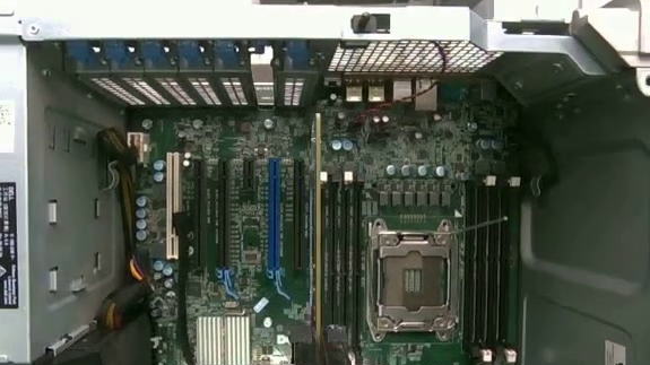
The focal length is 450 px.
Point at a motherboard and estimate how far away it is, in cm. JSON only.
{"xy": [364, 217], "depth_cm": 37.0}
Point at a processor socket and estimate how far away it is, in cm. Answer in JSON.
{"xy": [413, 296], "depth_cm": 37.0}
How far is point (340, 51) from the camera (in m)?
0.285
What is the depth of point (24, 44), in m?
0.220
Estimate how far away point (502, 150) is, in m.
0.372
